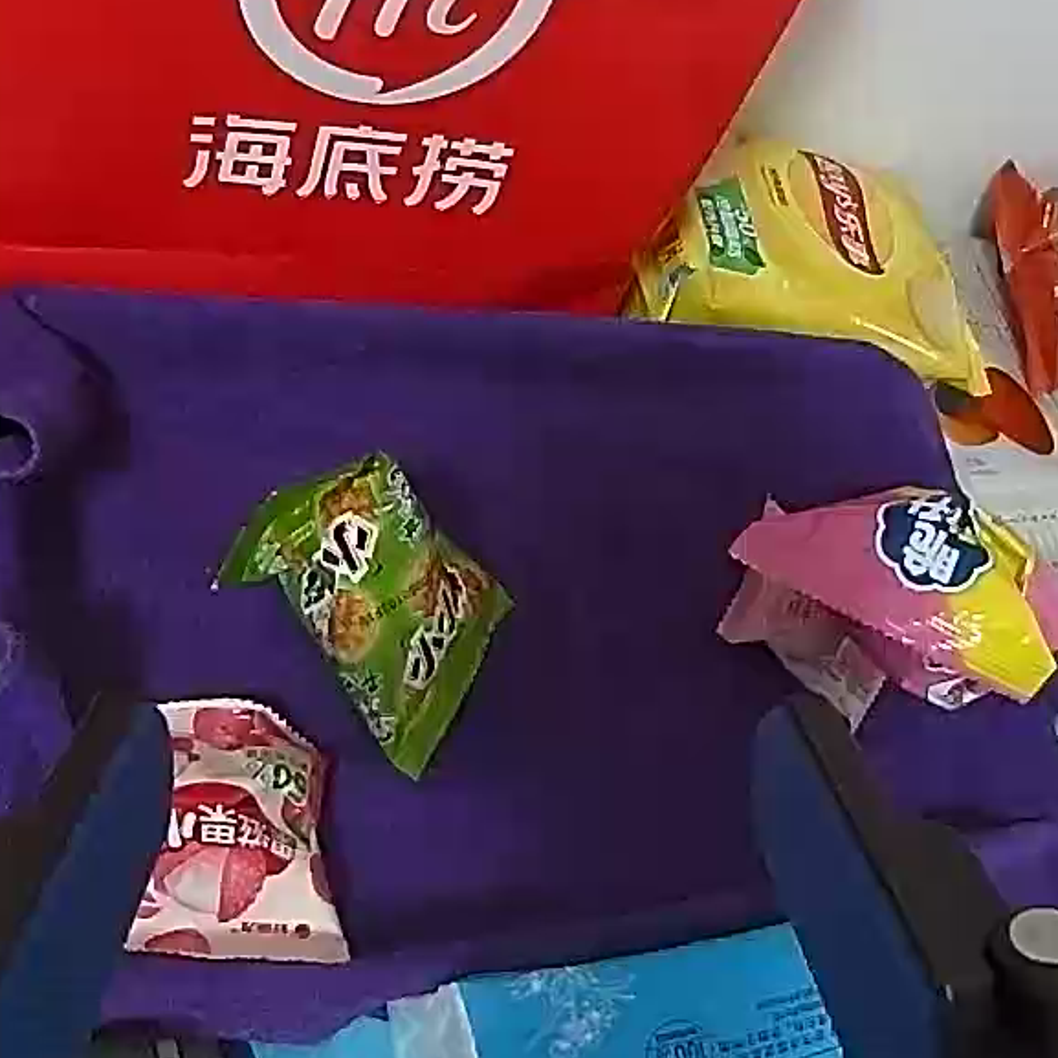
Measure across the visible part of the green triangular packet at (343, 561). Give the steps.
Physical span: about 7.8 cm
Edge pixels: (276, 490), (468, 692)
Span in pixels = sqrt((468 - 276)^2 + (692 - 490)^2) = 279 px
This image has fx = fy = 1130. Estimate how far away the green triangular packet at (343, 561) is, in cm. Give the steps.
Depth = focal length * physical span / span in pixels = 1130 * 7.8 / 279 = 31.6 cm
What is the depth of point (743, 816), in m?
0.324
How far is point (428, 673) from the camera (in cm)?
29.9
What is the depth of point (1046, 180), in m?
0.571
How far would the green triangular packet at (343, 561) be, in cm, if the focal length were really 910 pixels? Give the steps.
Depth = focal length * physical span / span in pixels = 910 * 7.8 / 279 = 25.4 cm
